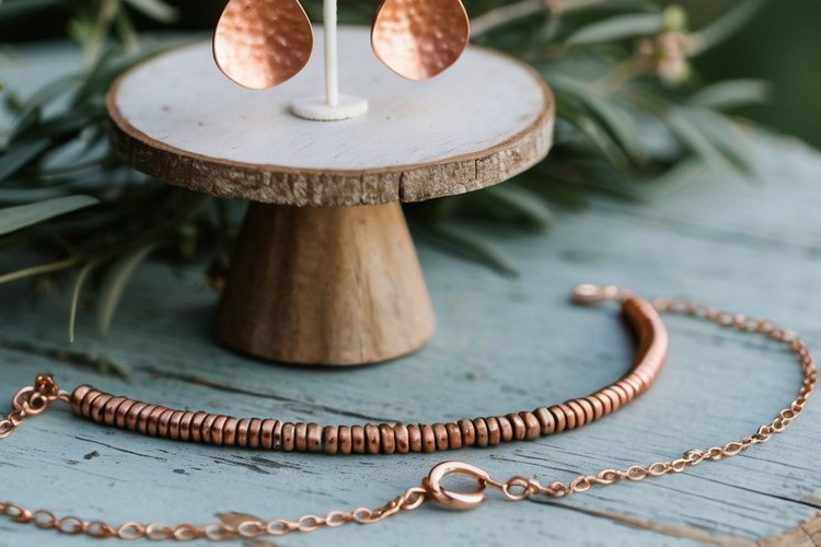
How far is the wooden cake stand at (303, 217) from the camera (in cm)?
54.8
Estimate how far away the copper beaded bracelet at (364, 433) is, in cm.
51.8
